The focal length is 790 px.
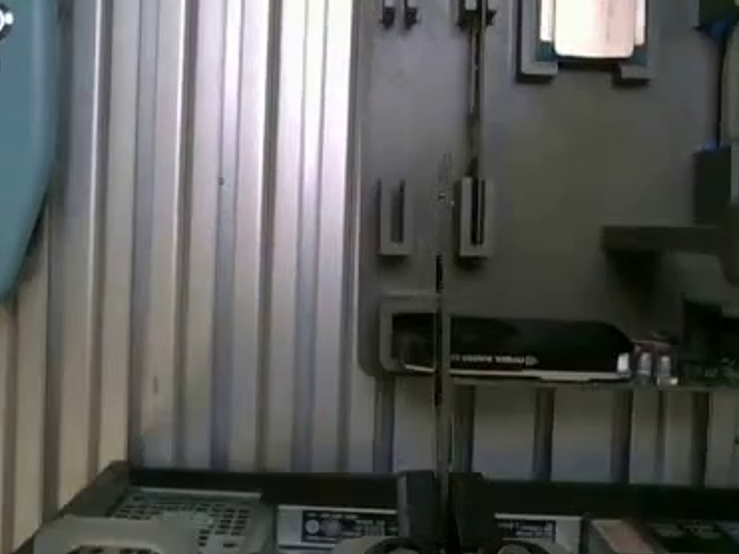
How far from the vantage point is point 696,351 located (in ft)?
1.068

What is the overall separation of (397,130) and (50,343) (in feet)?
0.638

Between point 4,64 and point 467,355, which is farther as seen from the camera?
point 4,64

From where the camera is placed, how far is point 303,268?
380 mm

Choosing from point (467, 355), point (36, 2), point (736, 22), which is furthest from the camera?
point (736, 22)

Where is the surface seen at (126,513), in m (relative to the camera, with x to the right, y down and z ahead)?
(-0.106, 0.103, 0.344)

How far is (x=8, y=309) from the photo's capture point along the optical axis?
376mm

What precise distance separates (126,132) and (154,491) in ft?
0.560

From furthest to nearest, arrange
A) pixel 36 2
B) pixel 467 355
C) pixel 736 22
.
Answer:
pixel 736 22, pixel 36 2, pixel 467 355

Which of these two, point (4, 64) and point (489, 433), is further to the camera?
point (489, 433)

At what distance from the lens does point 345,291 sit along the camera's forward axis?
0.382 m

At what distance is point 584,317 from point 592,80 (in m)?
0.114

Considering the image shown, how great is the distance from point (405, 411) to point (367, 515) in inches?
2.04

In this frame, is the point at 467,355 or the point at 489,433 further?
the point at 489,433

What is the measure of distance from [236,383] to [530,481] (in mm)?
151

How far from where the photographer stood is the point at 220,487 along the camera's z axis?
0.377m

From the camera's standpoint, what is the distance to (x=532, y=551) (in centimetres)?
11.1

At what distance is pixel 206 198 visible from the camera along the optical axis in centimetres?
37.6

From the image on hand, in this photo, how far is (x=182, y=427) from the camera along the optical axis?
0.381m

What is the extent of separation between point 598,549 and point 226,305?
0.670 feet

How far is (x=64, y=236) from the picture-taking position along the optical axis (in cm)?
37.5

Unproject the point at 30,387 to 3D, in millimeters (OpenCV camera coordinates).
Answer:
(-162, 53, 377)

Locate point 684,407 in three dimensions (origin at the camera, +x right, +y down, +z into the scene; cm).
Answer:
(15.7, 6.5, 39.0)
